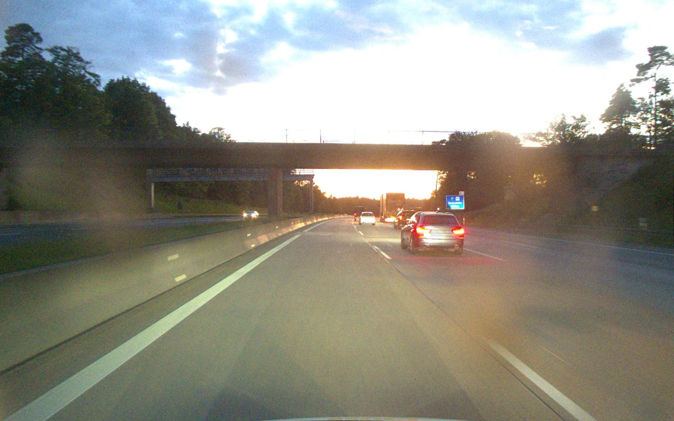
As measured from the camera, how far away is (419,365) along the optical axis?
550 centimetres

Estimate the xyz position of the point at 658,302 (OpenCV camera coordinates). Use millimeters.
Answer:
(5376, 1545, 9633)

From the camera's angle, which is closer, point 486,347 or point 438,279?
point 486,347

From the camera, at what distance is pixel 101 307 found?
750cm

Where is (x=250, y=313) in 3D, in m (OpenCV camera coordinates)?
(-1.32, 1.46, 8.16)

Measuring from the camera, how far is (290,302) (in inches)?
360

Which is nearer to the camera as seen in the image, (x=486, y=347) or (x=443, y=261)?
(x=486, y=347)

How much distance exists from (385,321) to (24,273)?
4.38 m

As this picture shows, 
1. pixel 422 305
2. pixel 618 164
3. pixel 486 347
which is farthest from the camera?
pixel 618 164

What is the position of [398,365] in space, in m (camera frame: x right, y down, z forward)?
(0.54, 1.46, 5.51)

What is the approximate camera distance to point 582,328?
290 inches

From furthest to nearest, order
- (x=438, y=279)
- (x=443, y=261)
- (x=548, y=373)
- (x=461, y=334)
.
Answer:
(x=443, y=261) → (x=438, y=279) → (x=461, y=334) → (x=548, y=373)

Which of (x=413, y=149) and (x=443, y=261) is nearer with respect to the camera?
(x=443, y=261)

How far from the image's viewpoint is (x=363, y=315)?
7.94 meters

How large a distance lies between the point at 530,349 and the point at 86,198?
7327 cm

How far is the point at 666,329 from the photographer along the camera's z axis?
7412 mm

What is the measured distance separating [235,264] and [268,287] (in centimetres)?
443

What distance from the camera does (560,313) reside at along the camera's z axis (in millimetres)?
8397

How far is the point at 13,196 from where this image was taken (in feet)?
170

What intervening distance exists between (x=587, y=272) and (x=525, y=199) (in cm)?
5753

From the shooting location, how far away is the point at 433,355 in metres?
5.87

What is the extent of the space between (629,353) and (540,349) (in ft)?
3.06

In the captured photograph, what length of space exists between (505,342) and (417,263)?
9.30m
